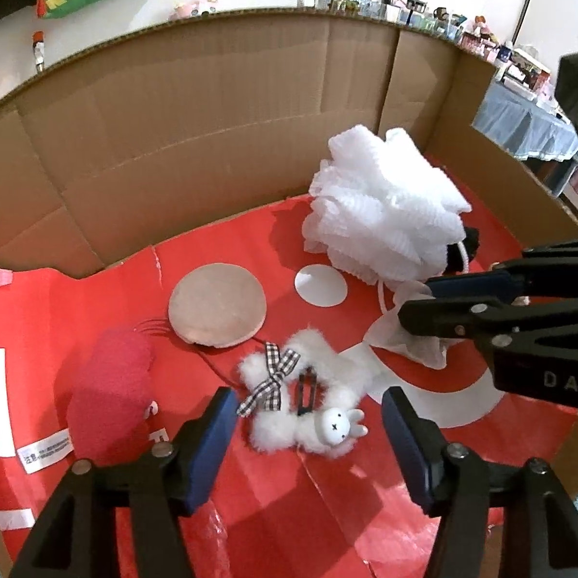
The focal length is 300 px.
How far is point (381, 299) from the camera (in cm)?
17.1
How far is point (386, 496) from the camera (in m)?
0.122
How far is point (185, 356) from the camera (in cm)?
14.7
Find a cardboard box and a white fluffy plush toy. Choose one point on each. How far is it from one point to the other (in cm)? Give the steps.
Cardboard box: pixel (172, 128), depth ~ 12.0 cm
White fluffy plush toy: pixel (328, 429), depth ~ 11.5 cm
Gap in the image plane ~ 16.5 cm
Depth gap = 12.0 - 11.5 = 0.5 cm
Straight-line distance = sqrt(gap in the image plane**2 + depth gap**2) = sqrt(16.5**2 + 0.5**2) = 16.5 cm
